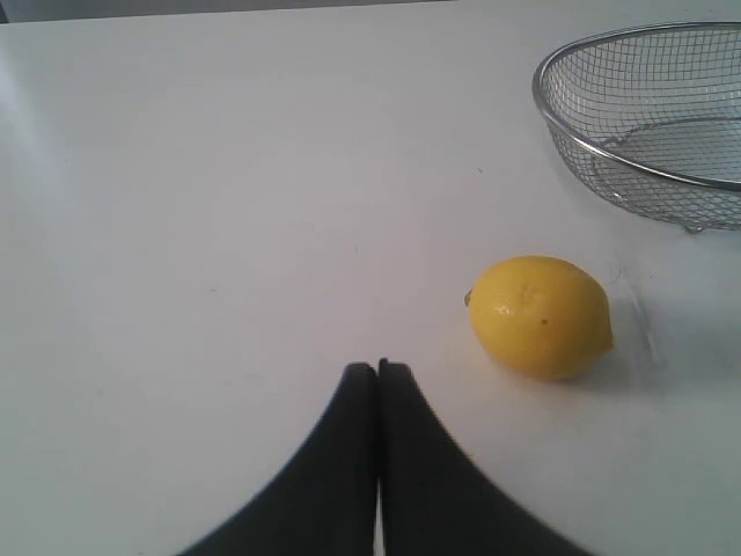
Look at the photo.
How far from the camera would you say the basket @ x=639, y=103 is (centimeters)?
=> Roughly 44.0 cm
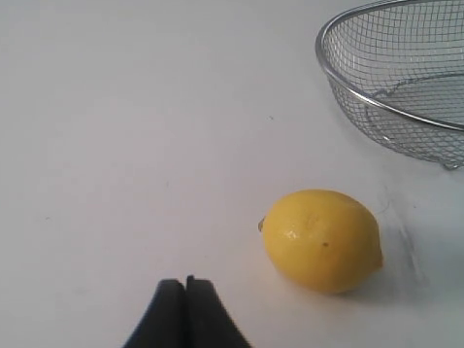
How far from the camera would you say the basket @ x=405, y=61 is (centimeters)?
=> Roughly 44.0 cm
